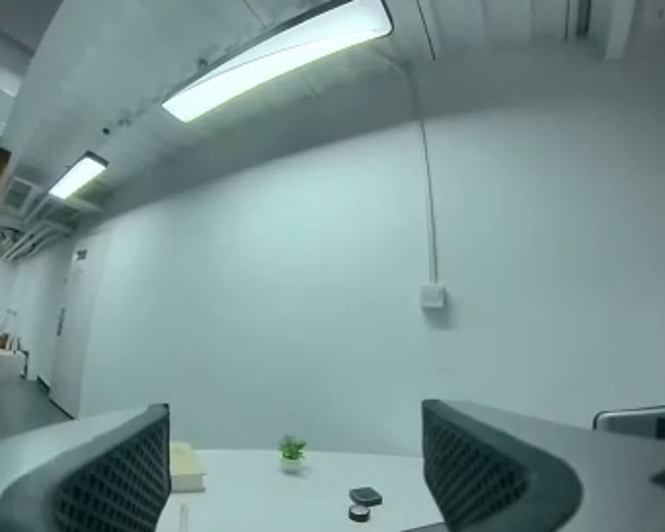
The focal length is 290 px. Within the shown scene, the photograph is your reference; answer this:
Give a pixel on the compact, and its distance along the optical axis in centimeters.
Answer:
[363,499], 61.8 centimeters

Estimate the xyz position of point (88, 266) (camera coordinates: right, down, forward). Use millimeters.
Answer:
(-2782, 15, 2737)

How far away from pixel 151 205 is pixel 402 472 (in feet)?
8.88

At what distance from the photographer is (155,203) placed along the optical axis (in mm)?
2324

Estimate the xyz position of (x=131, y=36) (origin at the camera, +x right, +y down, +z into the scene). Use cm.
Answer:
(-110.5, -131.2, 117.4)

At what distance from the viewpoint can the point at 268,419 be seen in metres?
1.28

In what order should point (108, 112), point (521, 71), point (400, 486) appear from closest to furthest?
1. point (400, 486)
2. point (521, 71)
3. point (108, 112)

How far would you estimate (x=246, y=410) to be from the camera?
1.35 metres

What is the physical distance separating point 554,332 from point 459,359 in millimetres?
350

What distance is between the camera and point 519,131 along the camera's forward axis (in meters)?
1.12

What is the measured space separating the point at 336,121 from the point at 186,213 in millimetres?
1288

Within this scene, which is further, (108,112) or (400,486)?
(108,112)

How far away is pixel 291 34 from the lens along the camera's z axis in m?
0.96

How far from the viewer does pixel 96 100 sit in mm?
1603

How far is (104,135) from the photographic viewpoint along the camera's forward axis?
2.00 m

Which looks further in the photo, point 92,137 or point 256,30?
point 92,137

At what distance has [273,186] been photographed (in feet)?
5.49

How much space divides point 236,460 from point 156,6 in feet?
6.70
